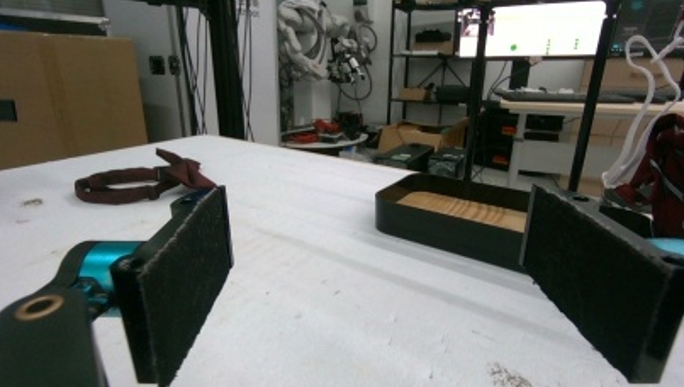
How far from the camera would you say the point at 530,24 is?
1.511 metres

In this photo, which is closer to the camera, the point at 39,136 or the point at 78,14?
the point at 39,136

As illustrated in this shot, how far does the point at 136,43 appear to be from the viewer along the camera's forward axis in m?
2.080

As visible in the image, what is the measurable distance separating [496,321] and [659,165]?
15.7 centimetres

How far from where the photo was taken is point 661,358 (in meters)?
0.063

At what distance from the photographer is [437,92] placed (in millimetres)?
3001

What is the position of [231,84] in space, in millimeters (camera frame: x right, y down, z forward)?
(-435, -432, 1444)

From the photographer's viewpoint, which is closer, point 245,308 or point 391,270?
point 245,308

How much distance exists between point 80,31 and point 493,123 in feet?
8.273

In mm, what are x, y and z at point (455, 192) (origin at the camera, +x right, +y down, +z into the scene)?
(114, -1, 373)

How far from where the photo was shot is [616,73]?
2.028 m

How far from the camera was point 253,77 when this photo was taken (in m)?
2.329

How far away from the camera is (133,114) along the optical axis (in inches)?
71.77

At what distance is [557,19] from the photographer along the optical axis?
1.469m

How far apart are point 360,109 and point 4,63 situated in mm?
2583

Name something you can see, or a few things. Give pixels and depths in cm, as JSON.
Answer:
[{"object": "tray", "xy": [437, 226], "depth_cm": 28.9}]

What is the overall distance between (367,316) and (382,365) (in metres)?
0.037

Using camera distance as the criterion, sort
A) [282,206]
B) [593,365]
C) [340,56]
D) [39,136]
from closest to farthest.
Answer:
1. [593,365]
2. [282,206]
3. [39,136]
4. [340,56]
